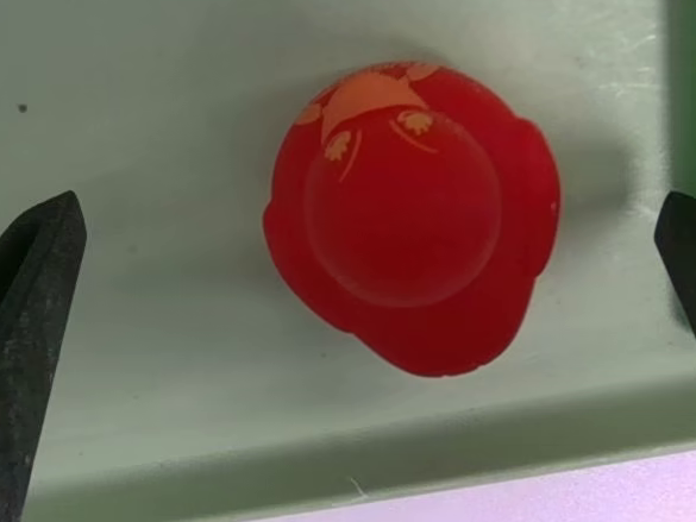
- Measure the width of the small red rubber duck at (412, 217) from the image. Measure in millimeters. Return JSON.
- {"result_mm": 48}
- Depth reading at the small red rubber duck at (412, 217) in millimeters? Return JSON.
- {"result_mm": 101}
